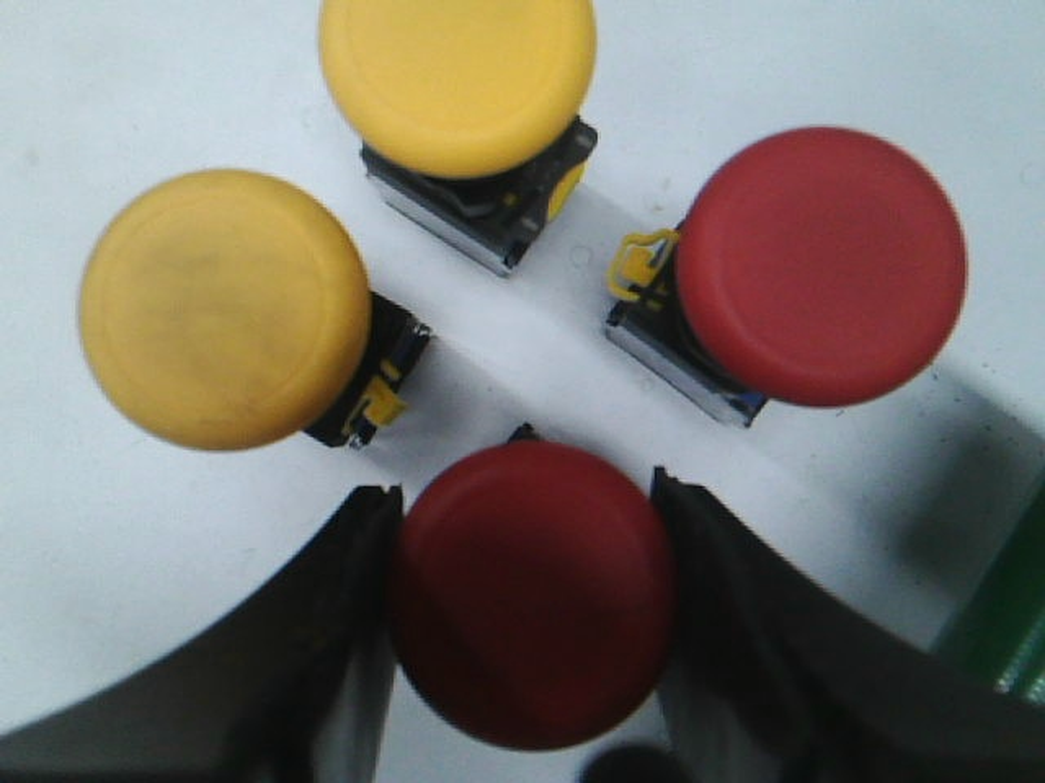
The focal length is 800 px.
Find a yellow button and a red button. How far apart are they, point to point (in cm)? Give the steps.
Yellow button: pixel (226, 292), depth ≈ 10.6 cm
Red button: pixel (822, 248), depth ≈ 10.7 cm
Difference across the image ≈ 7.9 cm
Depth difference = 10.7 − 10.6 = 0.1 cm
Total distance = √(difference across the image² + depth difference²) = √(7.9² + 0.1²) = 7.9 cm
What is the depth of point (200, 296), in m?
0.11
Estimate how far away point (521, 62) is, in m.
0.11
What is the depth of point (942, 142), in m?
0.19
